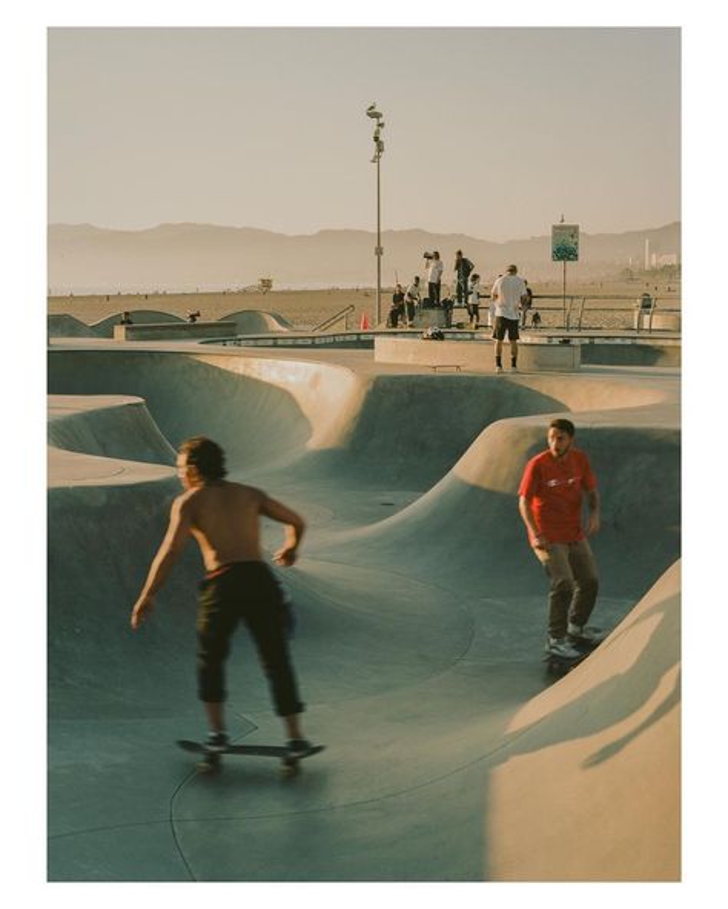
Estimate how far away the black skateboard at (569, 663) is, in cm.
832.8
